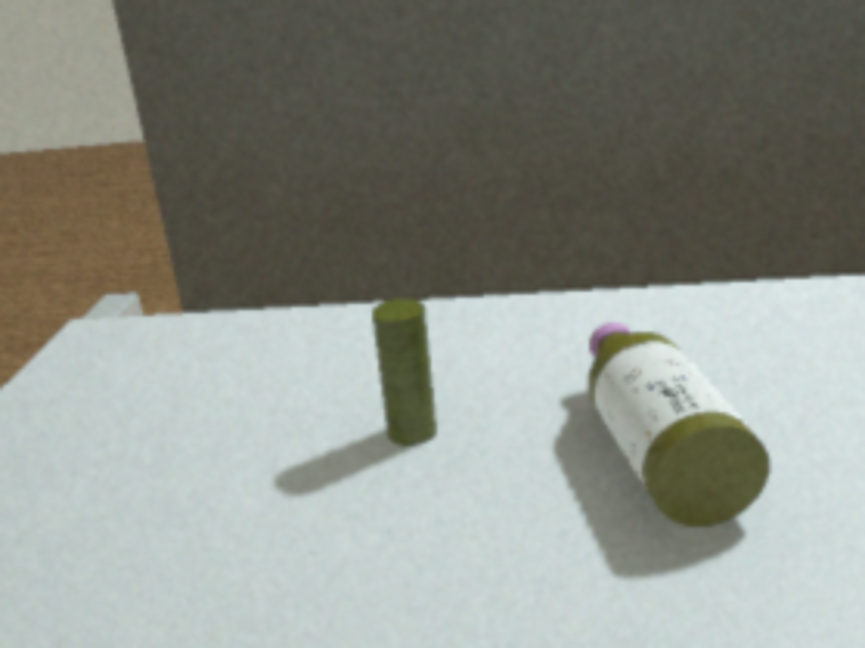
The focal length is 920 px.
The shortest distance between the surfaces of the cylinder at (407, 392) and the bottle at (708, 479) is 3.7 inches.
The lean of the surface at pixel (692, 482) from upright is 0°.
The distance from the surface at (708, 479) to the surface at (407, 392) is 7.2 inches.
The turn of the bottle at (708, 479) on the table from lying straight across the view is 82°.
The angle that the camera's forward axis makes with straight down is 66°.
